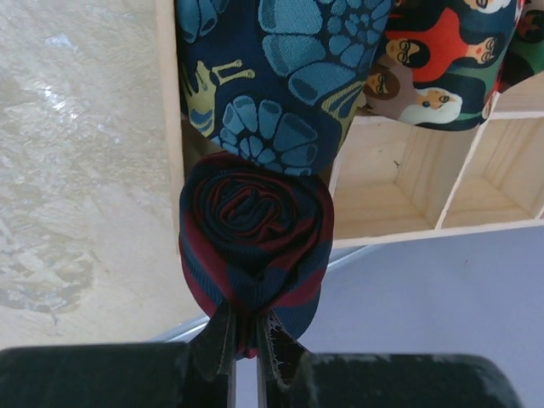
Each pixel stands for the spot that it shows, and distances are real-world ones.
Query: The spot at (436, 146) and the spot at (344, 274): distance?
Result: 154mm
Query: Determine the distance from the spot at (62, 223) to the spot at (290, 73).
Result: 183mm
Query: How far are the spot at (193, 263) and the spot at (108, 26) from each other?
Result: 119mm
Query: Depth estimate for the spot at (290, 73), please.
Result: 115mm
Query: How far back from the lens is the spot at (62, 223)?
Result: 224mm
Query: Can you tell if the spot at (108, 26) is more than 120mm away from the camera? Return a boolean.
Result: true
